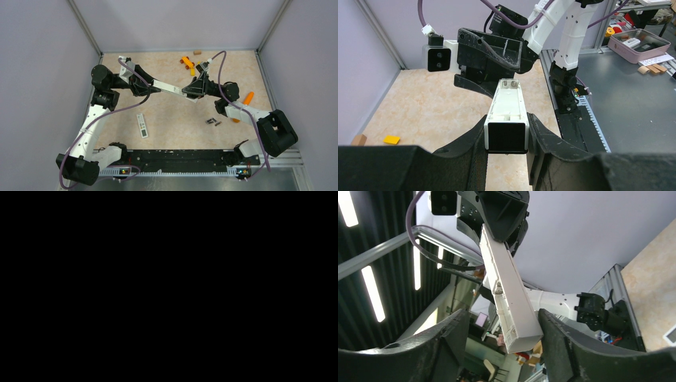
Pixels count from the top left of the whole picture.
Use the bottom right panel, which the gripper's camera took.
the remote at pixel (509, 294) depth estimate: 144 millimeters
the remote at pixel (509, 294) real width: 32 millimeters
